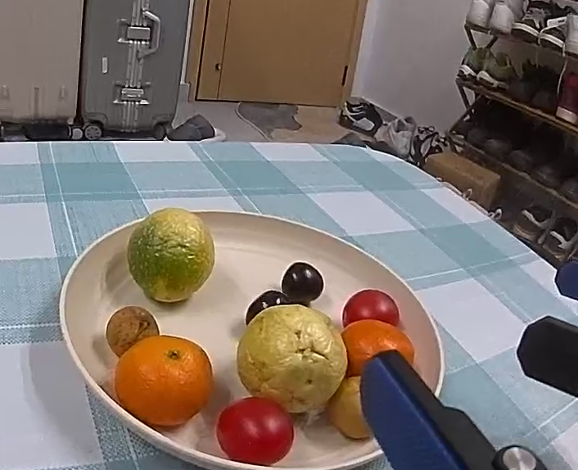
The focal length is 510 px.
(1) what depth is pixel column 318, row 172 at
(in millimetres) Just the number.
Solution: 540
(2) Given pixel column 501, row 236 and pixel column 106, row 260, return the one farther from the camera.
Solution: pixel column 501, row 236
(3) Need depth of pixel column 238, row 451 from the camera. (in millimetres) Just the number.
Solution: 190
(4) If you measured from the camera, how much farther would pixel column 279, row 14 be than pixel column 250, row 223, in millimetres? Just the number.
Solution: 1900
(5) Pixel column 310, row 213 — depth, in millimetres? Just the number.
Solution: 446
